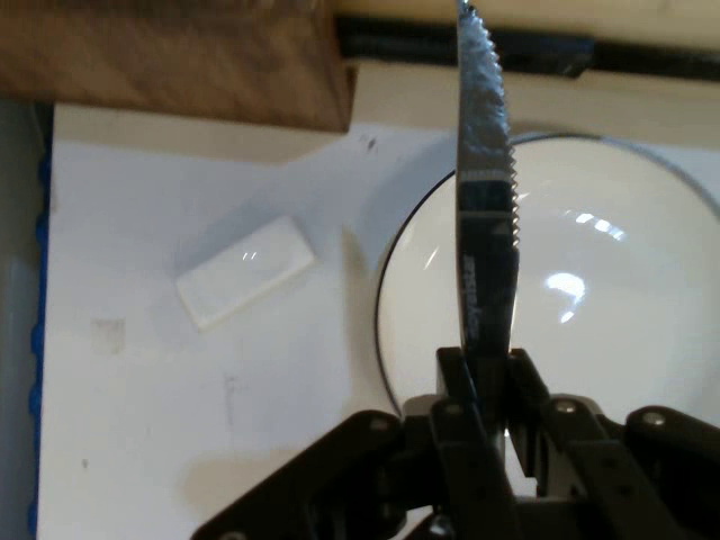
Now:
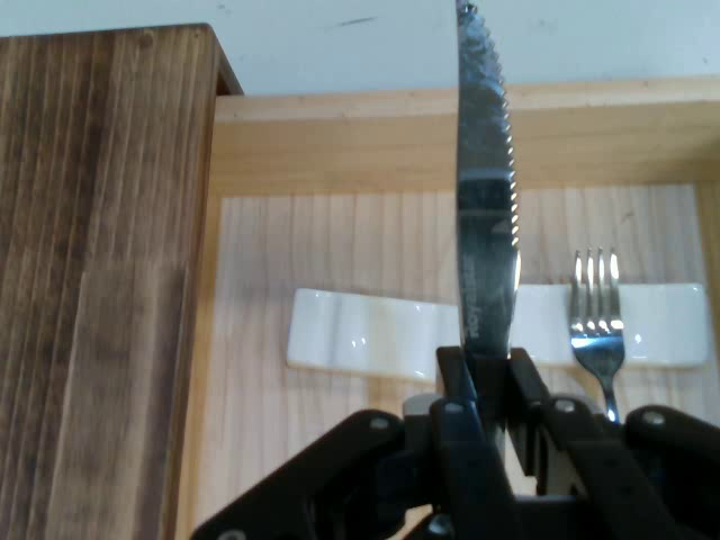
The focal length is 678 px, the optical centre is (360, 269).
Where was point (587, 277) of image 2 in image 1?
out of view
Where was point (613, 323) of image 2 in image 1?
out of view
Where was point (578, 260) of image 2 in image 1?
out of view
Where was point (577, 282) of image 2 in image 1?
out of view
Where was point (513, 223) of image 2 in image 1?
moved
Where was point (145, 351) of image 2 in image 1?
out of view
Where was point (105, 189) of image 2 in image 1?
out of view
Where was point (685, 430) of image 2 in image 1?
on the gripper
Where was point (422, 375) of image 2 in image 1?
out of view
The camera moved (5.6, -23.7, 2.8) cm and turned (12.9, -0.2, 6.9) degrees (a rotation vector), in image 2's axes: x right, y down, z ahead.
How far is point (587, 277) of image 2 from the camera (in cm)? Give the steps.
Match in image 1: out of view, so can't triangulate
Depth by eye ~ 37.2 cm
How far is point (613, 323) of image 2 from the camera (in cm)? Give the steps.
Match in image 1: out of view, so can't triangulate
Depth by eye ~ 36.1 cm
